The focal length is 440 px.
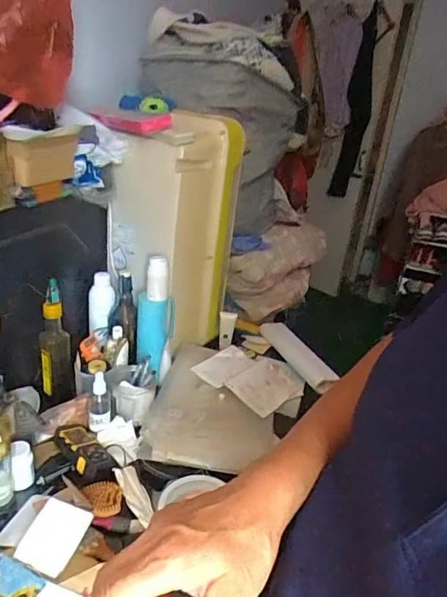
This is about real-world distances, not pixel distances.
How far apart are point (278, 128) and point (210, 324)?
62.6cm

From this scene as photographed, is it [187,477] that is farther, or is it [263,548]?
[187,477]

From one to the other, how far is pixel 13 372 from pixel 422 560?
804 millimetres

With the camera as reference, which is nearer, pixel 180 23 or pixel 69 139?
pixel 69 139

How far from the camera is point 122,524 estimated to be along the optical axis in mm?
687

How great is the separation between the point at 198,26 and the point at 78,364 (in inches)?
36.62

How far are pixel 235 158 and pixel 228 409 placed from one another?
0.545 m

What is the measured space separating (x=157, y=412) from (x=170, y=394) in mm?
61

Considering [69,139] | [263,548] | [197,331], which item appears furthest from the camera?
[197,331]

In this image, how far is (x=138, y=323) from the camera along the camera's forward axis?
96.8 centimetres

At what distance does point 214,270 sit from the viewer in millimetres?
1101

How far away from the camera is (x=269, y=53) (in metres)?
1.185

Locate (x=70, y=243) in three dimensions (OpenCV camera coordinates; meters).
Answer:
(-0.322, -0.117, 0.936)

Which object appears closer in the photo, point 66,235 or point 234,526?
point 234,526

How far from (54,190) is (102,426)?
0.448m

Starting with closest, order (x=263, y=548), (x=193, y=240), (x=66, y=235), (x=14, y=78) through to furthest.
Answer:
1. (x=263, y=548)
2. (x=14, y=78)
3. (x=66, y=235)
4. (x=193, y=240)

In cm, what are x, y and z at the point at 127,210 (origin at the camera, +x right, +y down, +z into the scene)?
(-21.5, -19.7, 98.9)

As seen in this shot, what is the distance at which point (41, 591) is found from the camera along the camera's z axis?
1.809 feet

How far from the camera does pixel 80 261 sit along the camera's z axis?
3.229 ft

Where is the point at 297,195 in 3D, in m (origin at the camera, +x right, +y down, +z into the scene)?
(0.333, -0.460, 1.986)

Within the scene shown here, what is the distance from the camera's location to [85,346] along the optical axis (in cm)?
86.0

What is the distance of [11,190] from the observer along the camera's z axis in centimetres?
74.2

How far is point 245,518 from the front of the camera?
31.8 cm
